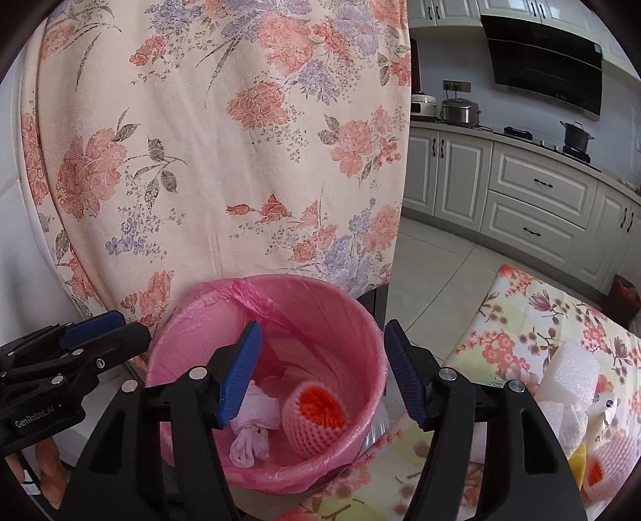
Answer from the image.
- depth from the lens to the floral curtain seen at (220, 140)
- 11 in
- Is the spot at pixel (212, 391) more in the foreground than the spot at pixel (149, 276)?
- yes
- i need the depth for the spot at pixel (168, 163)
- 9 in
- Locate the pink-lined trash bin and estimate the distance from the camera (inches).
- (188, 321), 10 in
